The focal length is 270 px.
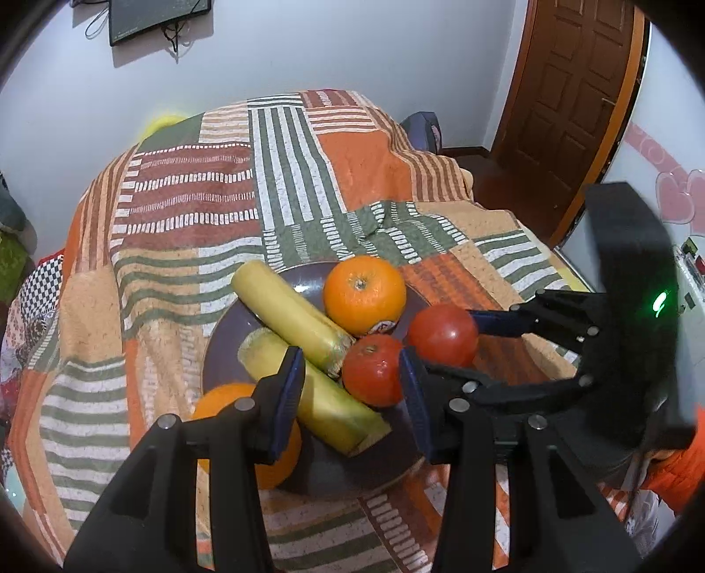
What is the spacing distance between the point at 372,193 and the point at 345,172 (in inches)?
1.99

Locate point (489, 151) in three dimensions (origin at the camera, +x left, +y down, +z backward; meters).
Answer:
(-1.091, -1.064, -1.791)

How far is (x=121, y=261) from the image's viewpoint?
0.204 m

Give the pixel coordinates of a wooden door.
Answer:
(569, 88)

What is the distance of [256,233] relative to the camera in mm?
295

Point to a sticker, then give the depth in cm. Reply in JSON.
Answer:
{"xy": [383, 326], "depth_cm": 19.0}

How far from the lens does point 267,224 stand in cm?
30.8

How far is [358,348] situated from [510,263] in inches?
8.54

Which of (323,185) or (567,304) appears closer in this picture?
(567,304)

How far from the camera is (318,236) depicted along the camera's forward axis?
30.6cm

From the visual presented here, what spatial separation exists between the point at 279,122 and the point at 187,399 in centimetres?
43.2

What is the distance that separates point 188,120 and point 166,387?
1.417ft

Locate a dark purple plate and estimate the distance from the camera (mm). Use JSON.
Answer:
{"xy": [335, 467], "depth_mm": 149}

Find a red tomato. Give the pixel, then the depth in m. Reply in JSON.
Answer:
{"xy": [372, 369], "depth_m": 0.155}

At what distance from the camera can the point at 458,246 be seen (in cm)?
28.6

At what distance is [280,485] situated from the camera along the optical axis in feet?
0.438

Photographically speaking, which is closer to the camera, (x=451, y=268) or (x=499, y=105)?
(x=451, y=268)

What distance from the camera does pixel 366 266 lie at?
198mm

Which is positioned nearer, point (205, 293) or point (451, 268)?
point (205, 293)

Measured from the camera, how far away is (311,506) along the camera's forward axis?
0.132 m

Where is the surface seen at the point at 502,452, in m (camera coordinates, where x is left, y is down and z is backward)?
(-0.044, 0.049, -0.059)
